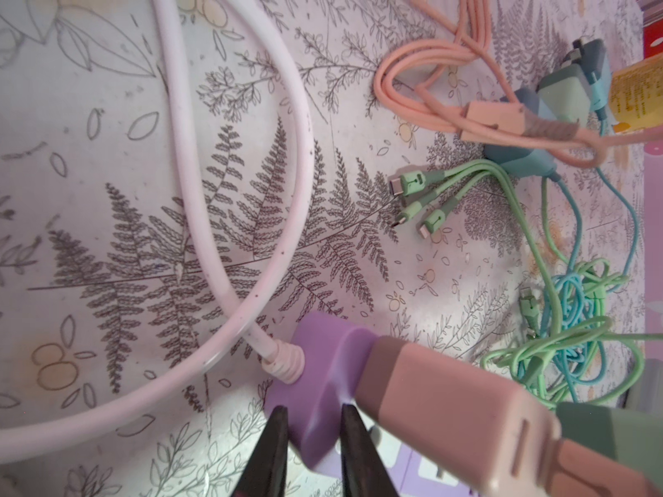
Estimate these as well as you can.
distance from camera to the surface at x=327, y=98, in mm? Roughly 133 mm.
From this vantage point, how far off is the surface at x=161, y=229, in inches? It's 3.6 in away.
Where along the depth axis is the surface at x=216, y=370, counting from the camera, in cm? Roughly 10.1 cm.
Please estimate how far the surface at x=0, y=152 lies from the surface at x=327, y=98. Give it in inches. My estimate is 4.5 in.
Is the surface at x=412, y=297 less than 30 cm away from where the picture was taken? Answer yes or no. Yes.
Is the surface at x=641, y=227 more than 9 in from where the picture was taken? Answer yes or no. Yes.
